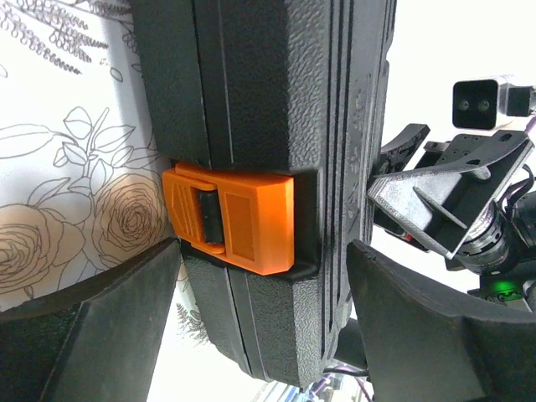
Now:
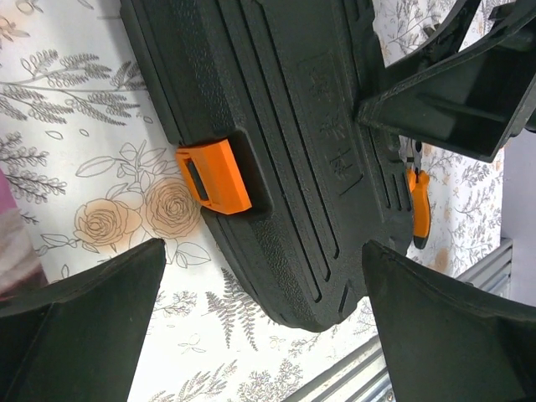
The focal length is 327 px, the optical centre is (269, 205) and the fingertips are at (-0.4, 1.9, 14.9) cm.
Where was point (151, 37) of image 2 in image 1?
out of view
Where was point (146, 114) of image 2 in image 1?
[116, 64]
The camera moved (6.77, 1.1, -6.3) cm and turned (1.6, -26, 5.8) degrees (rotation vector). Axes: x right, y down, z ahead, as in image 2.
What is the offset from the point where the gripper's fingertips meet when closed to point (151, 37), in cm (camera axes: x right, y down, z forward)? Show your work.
Same point in image 1: out of view, so can't triangulate
Depth ≈ 14.9 cm
Right of the camera ≈ -5.5 cm
Down from the camera ≈ -7.8 cm
Offset = (right, down, depth) - fingertips = (-5.5, -7.8, 14.9) - (-0.4, 1.9, 14.9) = (-5.1, -9.7, 0.0) cm
Between the fingers? no
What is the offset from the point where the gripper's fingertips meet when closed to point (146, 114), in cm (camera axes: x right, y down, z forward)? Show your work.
Same point in image 1: (116, 64)
Lens distortion: small
With the camera's turn undone = (116, 64) rotated by (-1.6, 26, -5.8) degrees = (264, 96)
Shift in x = 264 - 146 = 118 px
Pixels from centre = 264 - 269 = -5 px
Depth = (focal length × move right - pixels from centre × move ahead) / shift = (327 × 6.77 - (-5) × (-6.3)) / 118 = (2213.79 - 31.5) / 118 = 2182.29 / 118 = 18.5 cm
Right of the camera = (x - centre x) × depth / focal length = (146 - 269) × 18.5 / 327 = -7.0 cm
Down from the camera = (y - centre y) × depth / focal length = (114 - 205) × 18.5 / 327 = -5.1 cm
Offset = (right, down, depth) - fingertips = (-7.0, -5.1, 18.5) - (-0.4, 1.9, 14.9) = (-6.6, -7.0, 3.6) cm
Between the fingers? no
